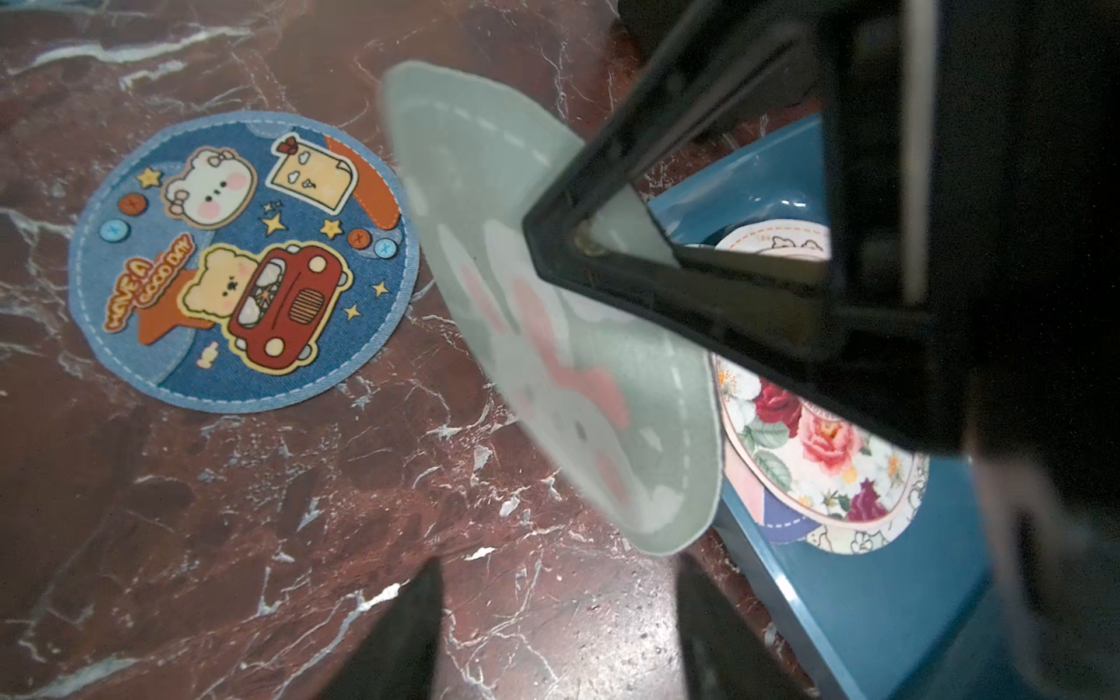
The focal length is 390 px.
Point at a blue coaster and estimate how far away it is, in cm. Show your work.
Position in the image: (239, 287)
Edges: (244, 112), (244, 412)
Size in pixels = 412 - 112 = 300 px
Real size ≈ 18.2 cm
Distance = focal length × real size / size in pixels = 390 × 18.2 / 300 = 23.7 cm
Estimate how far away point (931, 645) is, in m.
0.255
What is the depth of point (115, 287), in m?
0.215
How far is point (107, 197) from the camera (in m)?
0.225
